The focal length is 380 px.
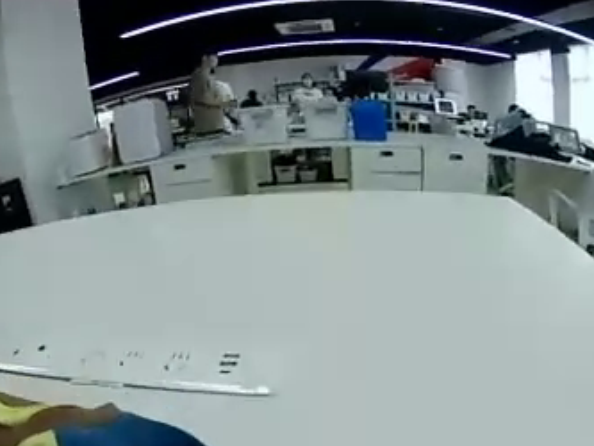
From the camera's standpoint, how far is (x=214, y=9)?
4.24 metres

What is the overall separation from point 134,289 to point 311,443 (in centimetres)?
30.6

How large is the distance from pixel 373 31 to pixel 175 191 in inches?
207.46

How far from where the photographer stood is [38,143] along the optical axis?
2.22 meters

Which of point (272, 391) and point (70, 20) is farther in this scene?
point (70, 20)

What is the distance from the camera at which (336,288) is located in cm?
38.4

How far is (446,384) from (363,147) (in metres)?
1.86

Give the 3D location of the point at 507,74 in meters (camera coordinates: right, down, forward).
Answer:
(3.423, -2.639, 5.142)

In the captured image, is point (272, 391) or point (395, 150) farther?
point (395, 150)

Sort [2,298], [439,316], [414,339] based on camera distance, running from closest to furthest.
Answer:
[414,339] < [439,316] < [2,298]

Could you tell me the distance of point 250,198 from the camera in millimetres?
792

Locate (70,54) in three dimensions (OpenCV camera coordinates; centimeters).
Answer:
(-179.1, -159.1, 258.3)

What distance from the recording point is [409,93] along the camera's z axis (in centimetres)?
552.3

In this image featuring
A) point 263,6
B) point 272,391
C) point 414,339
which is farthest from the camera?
point 263,6

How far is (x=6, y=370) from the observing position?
261mm

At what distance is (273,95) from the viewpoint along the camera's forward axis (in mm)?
6266

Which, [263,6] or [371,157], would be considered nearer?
[371,157]

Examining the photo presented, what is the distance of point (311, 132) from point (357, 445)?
2.09m

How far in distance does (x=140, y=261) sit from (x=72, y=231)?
383mm

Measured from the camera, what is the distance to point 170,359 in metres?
0.28

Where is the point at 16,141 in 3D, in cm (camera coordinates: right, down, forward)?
(-184.0, -70.0, 203.4)

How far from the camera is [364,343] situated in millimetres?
286

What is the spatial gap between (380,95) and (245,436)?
599.8cm
